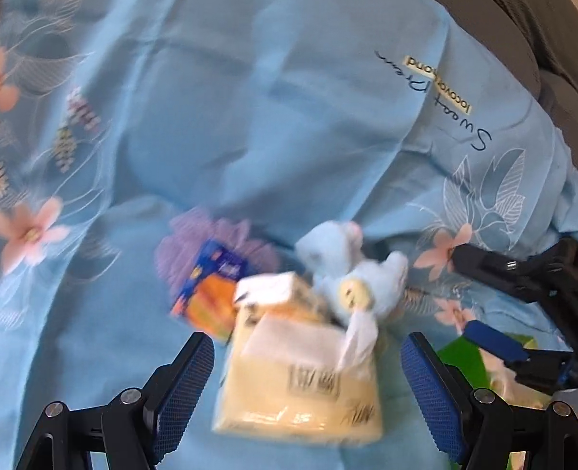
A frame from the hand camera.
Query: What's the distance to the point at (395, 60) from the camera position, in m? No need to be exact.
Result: Around 0.24 metres
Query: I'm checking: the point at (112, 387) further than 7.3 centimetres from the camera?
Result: Yep
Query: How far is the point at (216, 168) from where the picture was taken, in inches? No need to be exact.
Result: Around 11 inches
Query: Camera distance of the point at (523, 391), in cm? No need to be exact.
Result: Around 21 centimetres
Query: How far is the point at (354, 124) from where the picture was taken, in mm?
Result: Around 258 millimetres
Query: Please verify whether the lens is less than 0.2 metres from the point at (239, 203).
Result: Nope
